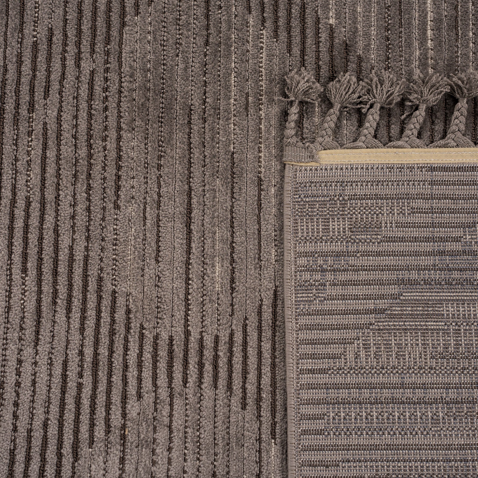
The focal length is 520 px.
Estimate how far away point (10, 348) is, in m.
0.48
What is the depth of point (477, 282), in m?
0.47
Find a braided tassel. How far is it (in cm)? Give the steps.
Location: (378, 99)
Endpoints: (358, 148), (390, 72)
Span in pixels = √((390 − 358)² + (148 − 72)²) = 82 px
Real span ≈ 7.8 cm
Distance from the camera = focal length × real span / span in pixels = 520 × 7.8 / 82 = 49.5 cm
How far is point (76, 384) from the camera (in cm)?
48.1
